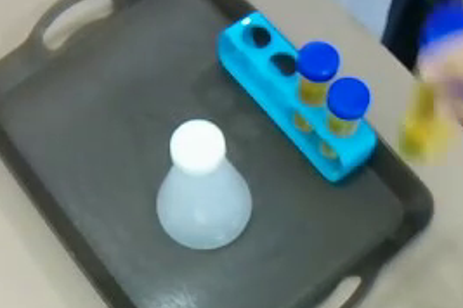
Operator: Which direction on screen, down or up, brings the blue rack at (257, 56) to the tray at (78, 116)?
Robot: down
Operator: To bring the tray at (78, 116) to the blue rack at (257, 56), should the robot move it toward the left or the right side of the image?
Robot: right
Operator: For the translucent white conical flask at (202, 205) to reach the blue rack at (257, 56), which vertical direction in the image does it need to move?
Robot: up
